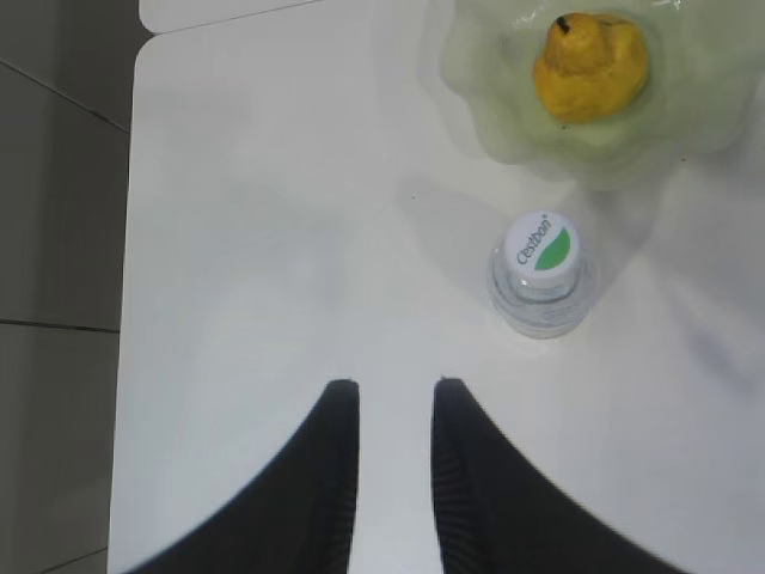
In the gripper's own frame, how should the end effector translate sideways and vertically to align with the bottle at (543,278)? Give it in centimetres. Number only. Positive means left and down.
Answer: (-6.6, 2.2)
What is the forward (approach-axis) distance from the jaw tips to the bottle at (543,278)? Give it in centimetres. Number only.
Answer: 13.4
